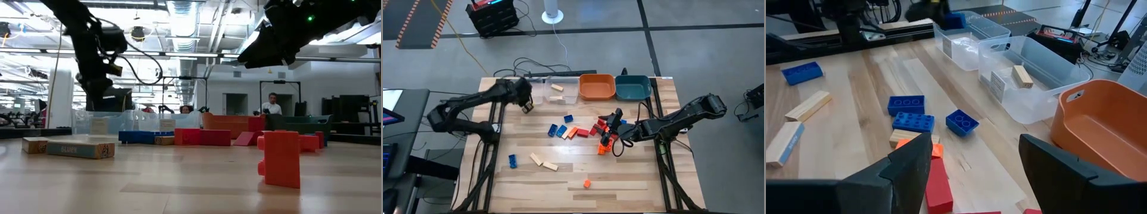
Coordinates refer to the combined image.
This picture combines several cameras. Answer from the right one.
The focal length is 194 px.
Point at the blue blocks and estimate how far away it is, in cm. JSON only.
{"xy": [909, 116], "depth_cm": 33.4}
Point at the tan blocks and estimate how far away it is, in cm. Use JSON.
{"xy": [806, 106], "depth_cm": 34.4}
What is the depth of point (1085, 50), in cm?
260.6
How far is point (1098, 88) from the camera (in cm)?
34.2
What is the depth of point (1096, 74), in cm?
225.2
